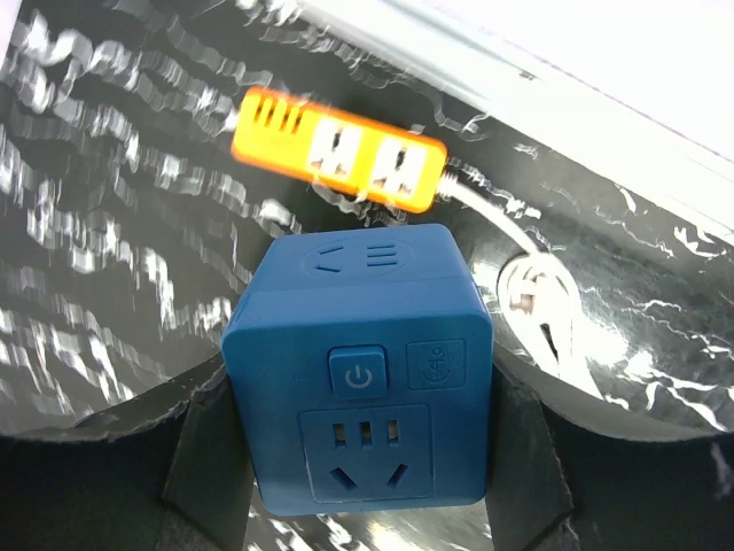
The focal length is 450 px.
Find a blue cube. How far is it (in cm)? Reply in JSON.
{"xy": [358, 338], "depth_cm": 9.5}
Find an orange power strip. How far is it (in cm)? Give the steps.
Position in the image: (312, 142)
Edges: (239, 120), (438, 180)
Size in the image = sqrt((438 - 239)^2 + (180 - 120)^2) = 208 px
Real size: about 15.5 cm
Distance = focal length * real size / size in the image = 450 * 15.5 / 208 = 33.5 cm
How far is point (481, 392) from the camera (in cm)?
10.1
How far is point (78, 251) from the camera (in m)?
0.413
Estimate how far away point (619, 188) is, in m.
0.332
